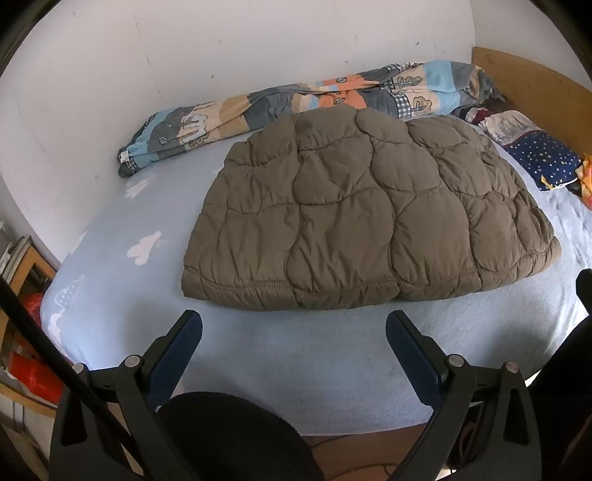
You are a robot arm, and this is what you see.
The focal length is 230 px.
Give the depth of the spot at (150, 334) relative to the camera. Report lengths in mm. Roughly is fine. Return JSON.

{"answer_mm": 263}

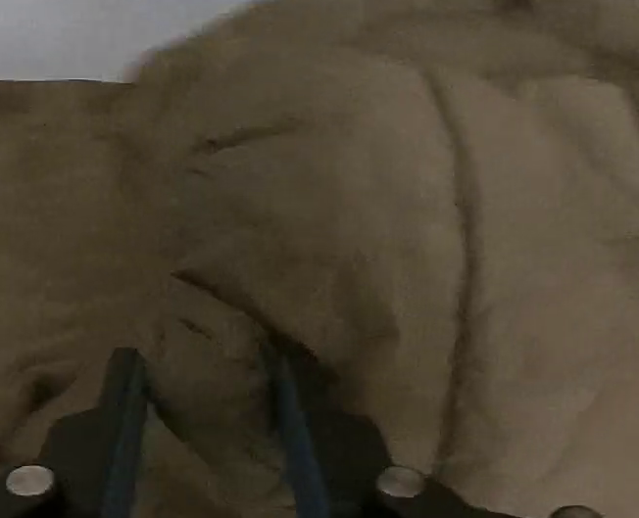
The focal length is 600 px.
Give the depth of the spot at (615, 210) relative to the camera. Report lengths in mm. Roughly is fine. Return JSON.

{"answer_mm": 173}

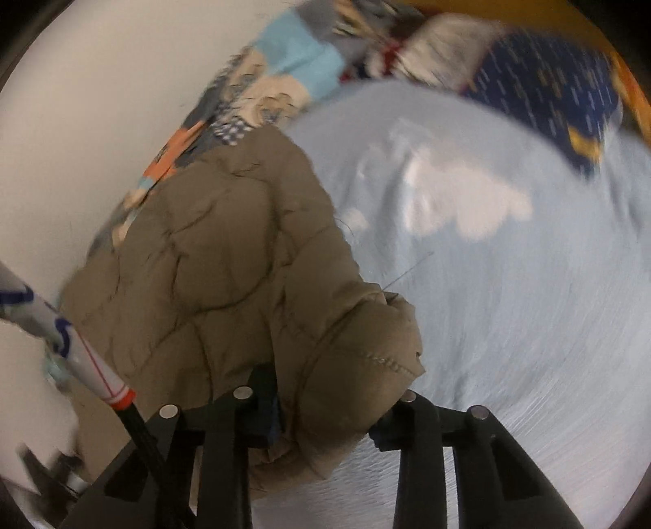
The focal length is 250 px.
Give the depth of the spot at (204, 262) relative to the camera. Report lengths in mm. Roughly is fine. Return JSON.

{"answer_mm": 156}

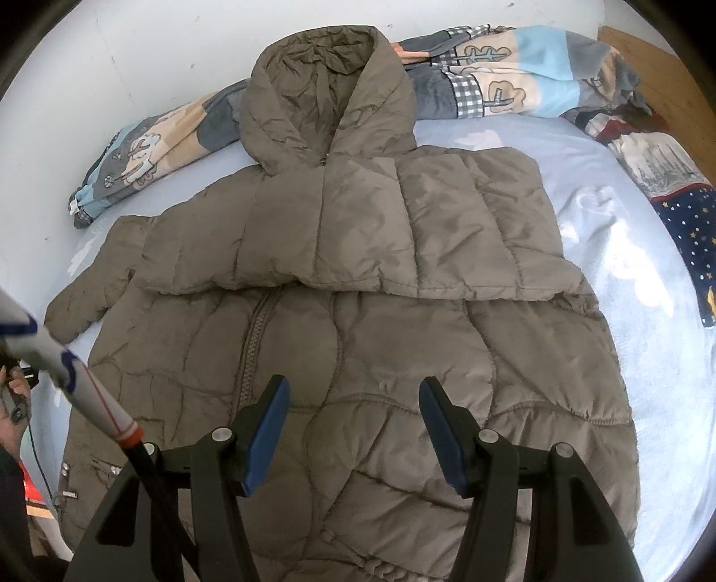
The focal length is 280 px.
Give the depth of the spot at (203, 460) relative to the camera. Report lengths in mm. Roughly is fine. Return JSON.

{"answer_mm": 60}

